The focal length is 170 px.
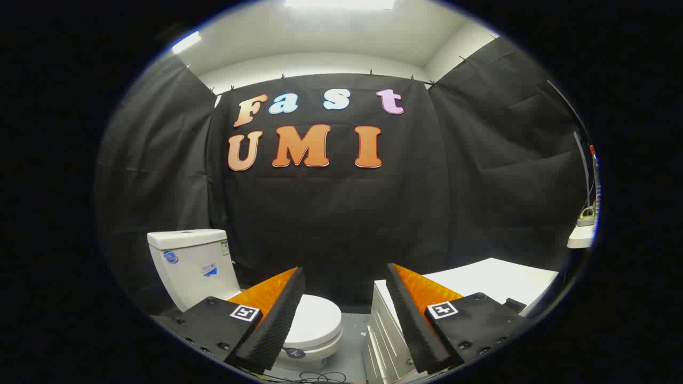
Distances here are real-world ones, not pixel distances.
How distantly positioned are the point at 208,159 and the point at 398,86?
6.486 ft

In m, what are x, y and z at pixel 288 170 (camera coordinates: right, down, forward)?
(-0.429, -0.202, 1.222)

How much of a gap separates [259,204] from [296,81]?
4.570 ft

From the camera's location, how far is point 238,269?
4.038ft

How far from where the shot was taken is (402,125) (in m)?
1.201

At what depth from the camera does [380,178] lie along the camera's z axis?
1185 mm

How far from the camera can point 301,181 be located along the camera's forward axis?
1213 millimetres

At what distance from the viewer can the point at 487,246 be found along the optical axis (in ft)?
2.531

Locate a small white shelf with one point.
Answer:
(581,237)

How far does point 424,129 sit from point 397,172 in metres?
0.492

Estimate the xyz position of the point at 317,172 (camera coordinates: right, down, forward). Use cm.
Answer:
(-20.5, -18.1, 121.0)

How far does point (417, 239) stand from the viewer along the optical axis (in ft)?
3.758

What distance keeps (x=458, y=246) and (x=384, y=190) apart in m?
0.747

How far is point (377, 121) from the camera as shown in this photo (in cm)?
121.5

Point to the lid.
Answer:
(315, 319)

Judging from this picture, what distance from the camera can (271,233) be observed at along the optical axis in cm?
121.3
